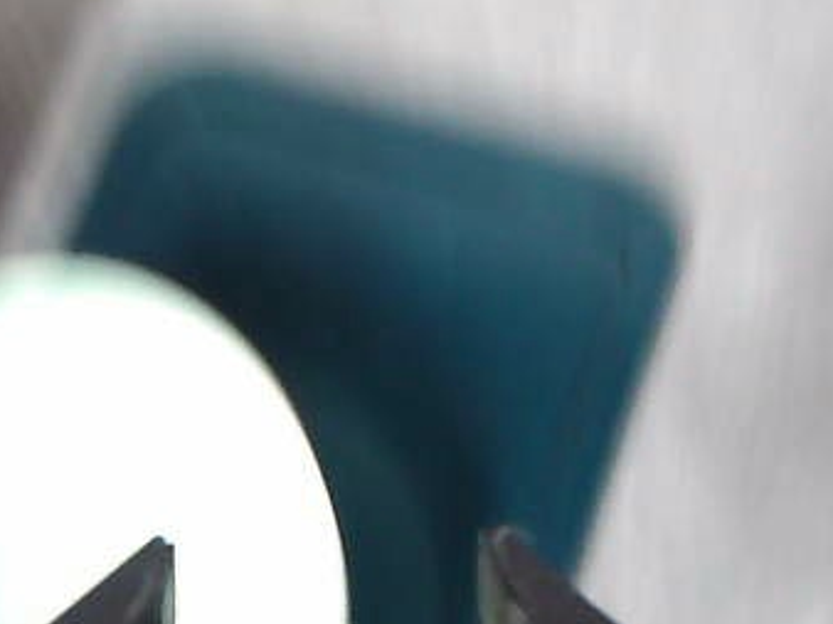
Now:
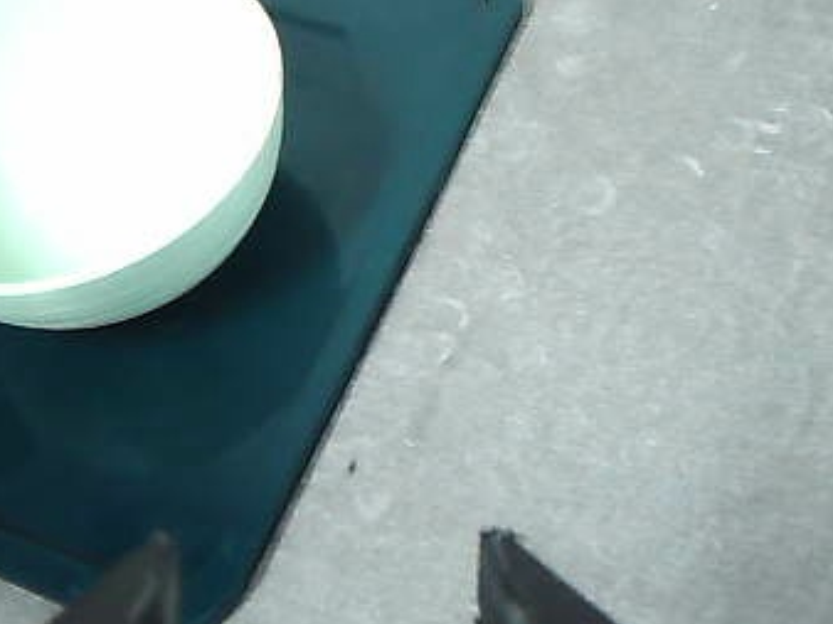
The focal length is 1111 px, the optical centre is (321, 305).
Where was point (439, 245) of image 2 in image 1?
out of view
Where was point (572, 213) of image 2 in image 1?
out of view
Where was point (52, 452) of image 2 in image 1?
out of view
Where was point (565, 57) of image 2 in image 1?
[746, 364]
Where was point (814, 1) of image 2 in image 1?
out of view
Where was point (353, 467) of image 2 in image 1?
out of view
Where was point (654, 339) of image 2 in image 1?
out of view
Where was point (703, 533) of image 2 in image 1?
out of view
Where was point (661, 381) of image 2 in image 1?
out of view
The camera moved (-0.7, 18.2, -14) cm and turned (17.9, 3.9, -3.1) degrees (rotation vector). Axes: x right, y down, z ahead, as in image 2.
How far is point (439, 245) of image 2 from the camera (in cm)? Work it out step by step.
Same point in image 1: out of view, so can't triangulate
Depth by eye ≈ 35.3 cm
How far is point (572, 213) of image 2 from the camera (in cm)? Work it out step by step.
Same point in image 1: out of view, so can't triangulate
Depth by eye ≈ 35.0 cm
